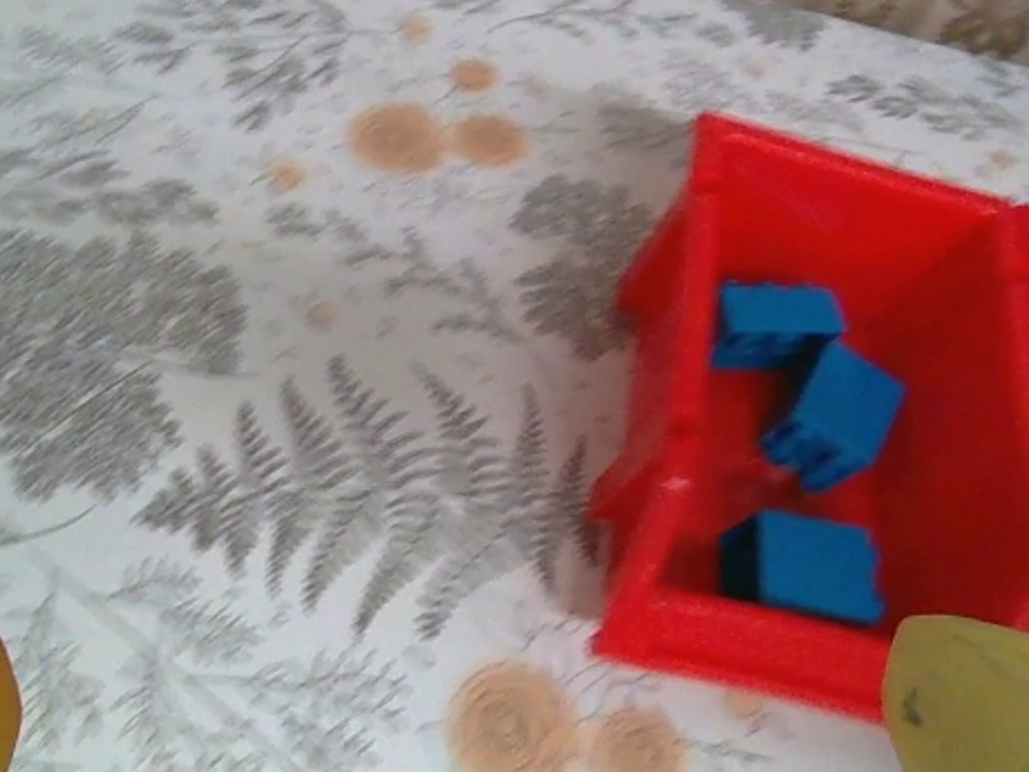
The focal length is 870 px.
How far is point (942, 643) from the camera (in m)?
0.084
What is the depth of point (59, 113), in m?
0.358
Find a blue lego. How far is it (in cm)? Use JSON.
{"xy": [779, 560], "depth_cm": 27.8}
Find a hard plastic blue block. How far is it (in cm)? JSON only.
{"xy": [831, 437], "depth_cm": 30.3}
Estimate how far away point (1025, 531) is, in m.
0.251
